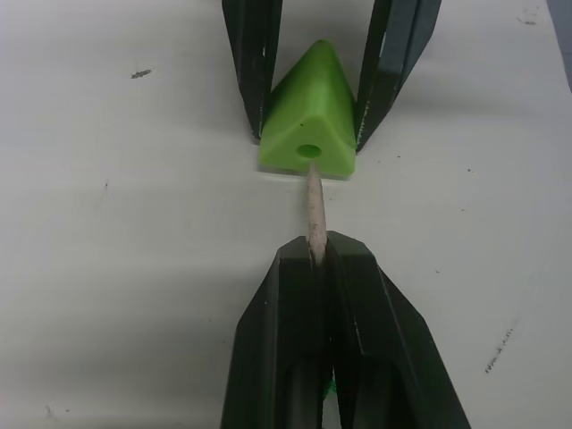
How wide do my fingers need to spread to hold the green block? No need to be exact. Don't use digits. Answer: one inch
